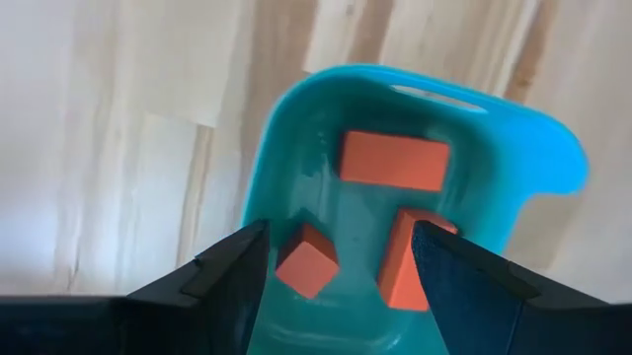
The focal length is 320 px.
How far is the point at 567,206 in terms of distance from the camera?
9.31 inches

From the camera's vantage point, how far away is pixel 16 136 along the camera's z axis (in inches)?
7.60

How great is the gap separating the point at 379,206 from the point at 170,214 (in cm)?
14.2

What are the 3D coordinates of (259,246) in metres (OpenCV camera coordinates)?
(-0.017, 0.018, 0.090)

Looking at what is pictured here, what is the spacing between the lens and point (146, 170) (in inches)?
8.06

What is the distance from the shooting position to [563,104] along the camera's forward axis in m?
0.216

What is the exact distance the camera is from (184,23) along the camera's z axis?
185 millimetres

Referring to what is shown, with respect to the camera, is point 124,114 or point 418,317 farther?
point 418,317

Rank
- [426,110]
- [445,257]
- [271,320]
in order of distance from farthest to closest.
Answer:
[271,320]
[426,110]
[445,257]

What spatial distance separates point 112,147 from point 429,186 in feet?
0.645

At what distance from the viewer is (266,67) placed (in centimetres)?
19.5

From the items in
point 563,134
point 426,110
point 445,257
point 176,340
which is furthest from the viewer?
point 426,110

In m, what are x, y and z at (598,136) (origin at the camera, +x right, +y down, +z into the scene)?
(0.199, -0.031, 0.224)

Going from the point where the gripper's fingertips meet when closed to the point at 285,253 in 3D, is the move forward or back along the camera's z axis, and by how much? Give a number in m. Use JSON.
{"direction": "forward", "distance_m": 0.091}

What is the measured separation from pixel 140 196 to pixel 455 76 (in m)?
0.220

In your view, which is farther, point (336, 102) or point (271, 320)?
point (271, 320)

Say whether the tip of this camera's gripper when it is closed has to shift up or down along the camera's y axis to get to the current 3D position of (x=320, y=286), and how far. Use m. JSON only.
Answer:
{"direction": "down", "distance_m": 0.047}

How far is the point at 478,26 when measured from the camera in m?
0.199

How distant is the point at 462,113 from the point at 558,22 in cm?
10.3

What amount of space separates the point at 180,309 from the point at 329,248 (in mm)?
163

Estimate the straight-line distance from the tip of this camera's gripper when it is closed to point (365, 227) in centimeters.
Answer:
11.8

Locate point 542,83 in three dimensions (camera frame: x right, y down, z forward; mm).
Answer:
(150, -65, 211)

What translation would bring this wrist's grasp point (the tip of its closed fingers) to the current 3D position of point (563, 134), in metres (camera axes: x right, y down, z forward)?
(0.094, -0.039, 0.025)

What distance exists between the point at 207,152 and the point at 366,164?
10.2cm

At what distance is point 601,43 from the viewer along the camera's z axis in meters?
0.208

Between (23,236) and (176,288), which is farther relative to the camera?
(23,236)

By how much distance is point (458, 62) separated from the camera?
0.204 m
